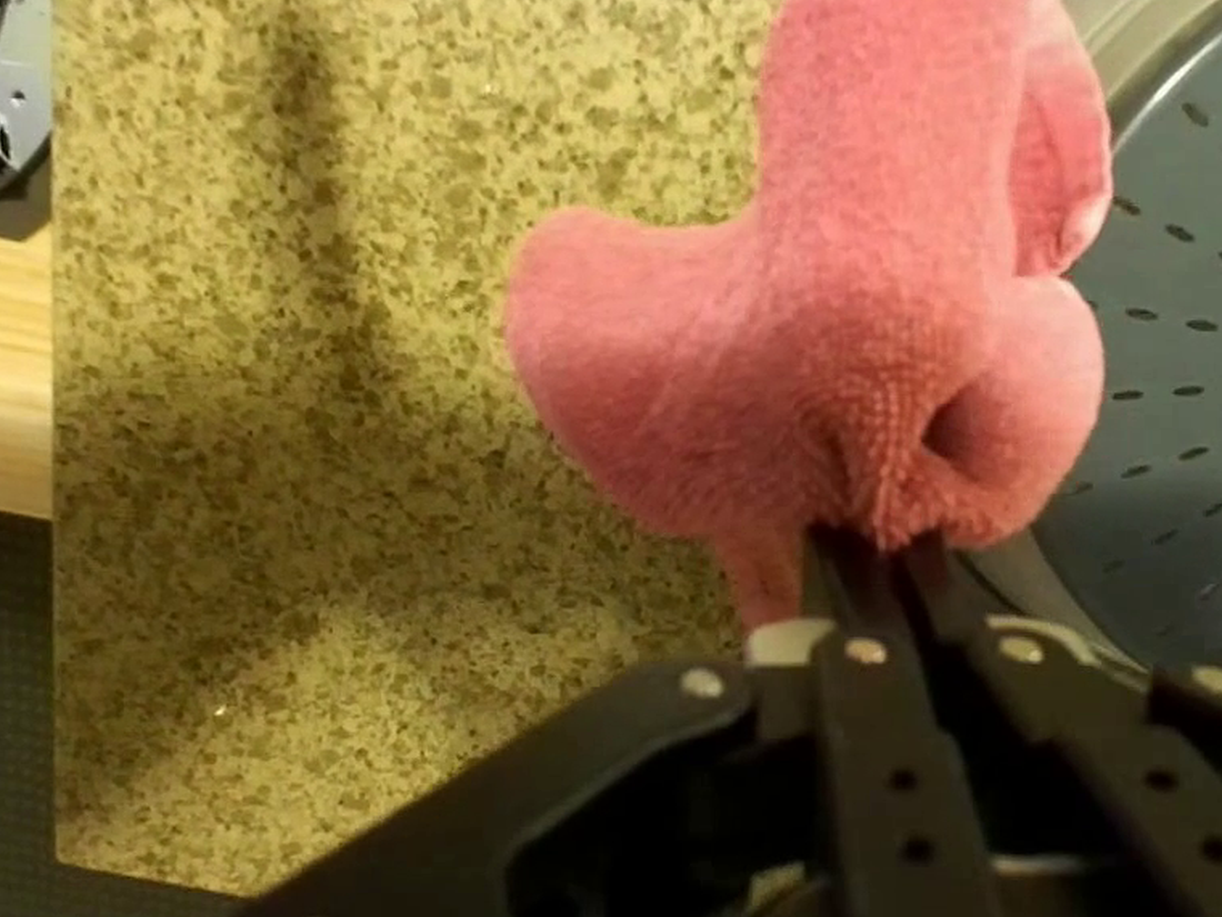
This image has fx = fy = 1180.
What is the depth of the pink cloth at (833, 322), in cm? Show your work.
Physical span ≈ 8.9 cm
Edge pixels: (638, 520), (1089, 64)
Apparent span = √((1089 − 638)² + (520 − 64)²) = 641 px
Distance = focal length × physical span / apparent span = 1180 × 8.9 / 641 = 16.4 cm
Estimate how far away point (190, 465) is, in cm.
40.2
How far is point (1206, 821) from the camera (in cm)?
9.3
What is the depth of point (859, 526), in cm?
16.0
